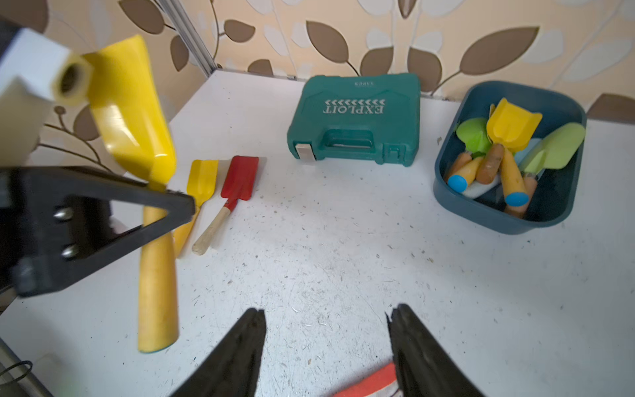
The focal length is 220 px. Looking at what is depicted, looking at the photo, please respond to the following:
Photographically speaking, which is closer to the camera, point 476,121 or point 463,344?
point 463,344

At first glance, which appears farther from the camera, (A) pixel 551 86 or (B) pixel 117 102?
(A) pixel 551 86

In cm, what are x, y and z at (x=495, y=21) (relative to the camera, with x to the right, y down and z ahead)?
(28.2, -26.3, 36.2)

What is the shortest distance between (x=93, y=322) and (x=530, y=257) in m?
0.700

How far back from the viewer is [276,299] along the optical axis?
13.59 inches

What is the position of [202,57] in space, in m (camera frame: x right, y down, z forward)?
(-0.370, -0.391, 0.683)

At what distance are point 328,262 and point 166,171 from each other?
261 millimetres

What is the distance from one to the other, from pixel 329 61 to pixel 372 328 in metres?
0.533

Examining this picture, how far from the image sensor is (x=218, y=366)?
7.0 cm

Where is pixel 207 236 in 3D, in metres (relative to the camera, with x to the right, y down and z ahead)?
(-0.195, 0.066, 0.376)

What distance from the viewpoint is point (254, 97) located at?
601 mm

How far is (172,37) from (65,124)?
12.96 inches

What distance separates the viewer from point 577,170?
291mm

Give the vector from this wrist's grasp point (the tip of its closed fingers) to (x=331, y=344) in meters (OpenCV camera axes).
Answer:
(0.012, 0.142, 0.210)

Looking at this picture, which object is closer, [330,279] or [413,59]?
[330,279]

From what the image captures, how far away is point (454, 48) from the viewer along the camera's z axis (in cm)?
41.4

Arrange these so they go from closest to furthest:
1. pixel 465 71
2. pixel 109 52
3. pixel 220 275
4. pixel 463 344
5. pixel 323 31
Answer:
pixel 109 52 < pixel 463 344 < pixel 220 275 < pixel 465 71 < pixel 323 31

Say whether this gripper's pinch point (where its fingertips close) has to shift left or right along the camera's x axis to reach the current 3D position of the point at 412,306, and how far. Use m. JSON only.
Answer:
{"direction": "right", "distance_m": 0.125}

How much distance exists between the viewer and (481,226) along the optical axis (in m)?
0.345

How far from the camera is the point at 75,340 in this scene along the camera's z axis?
369 mm

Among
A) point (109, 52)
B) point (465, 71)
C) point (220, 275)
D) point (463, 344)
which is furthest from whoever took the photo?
point (465, 71)

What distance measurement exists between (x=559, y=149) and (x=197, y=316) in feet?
1.923

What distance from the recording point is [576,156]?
30.2 cm

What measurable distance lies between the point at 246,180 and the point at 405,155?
12.10 inches

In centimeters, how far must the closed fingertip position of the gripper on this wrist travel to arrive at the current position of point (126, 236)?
14.6

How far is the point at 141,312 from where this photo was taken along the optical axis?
0.513 ft

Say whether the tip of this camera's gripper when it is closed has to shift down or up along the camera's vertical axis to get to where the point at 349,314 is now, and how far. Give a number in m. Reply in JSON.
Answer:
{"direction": "down", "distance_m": 0.110}
